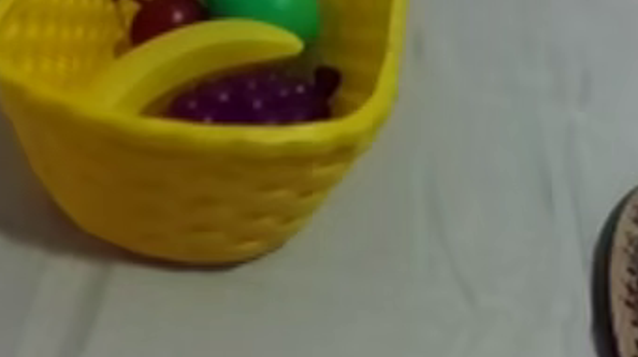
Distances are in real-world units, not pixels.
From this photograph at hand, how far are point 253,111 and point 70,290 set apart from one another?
0.432ft

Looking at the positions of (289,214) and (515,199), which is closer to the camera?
(289,214)

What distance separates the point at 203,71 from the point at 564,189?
0.235 m

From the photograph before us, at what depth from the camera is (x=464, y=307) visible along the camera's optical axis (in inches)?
14.70

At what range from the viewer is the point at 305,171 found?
0.308 m

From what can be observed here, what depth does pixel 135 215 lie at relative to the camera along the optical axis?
33.2cm

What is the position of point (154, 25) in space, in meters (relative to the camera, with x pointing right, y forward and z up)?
(-0.101, 0.431, 0.095)

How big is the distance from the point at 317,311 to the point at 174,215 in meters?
0.089

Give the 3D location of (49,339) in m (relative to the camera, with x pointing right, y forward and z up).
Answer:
(-0.133, 0.333, -0.077)

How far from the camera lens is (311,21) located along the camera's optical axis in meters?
0.431

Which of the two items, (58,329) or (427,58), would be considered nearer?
(58,329)

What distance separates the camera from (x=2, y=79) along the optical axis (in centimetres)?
28.2

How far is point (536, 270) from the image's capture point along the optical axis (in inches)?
15.60

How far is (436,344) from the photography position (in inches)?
14.02

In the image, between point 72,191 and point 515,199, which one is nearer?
point 72,191

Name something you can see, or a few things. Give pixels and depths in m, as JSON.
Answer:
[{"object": "small red fruit", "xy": [165, 12], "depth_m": 0.432}, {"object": "basket wall", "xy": [203, 182], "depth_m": 0.303}, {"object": "yellow banana", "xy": [184, 58], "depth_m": 0.387}]

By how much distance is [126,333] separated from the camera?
0.341 m

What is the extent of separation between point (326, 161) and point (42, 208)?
0.178 metres
